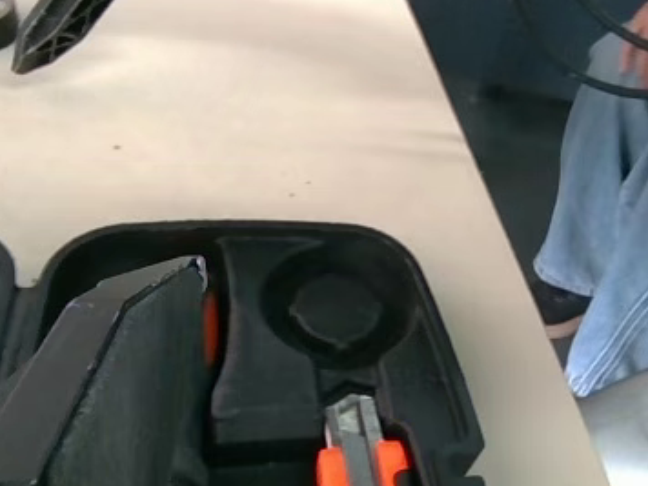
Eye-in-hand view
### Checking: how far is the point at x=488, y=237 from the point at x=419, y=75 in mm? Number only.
133

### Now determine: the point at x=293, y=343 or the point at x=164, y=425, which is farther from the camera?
point at x=293, y=343

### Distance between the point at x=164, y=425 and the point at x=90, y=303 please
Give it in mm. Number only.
17

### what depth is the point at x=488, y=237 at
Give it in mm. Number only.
328

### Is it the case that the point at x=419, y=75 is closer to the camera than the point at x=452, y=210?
no

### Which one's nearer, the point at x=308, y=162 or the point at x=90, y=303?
point at x=90, y=303

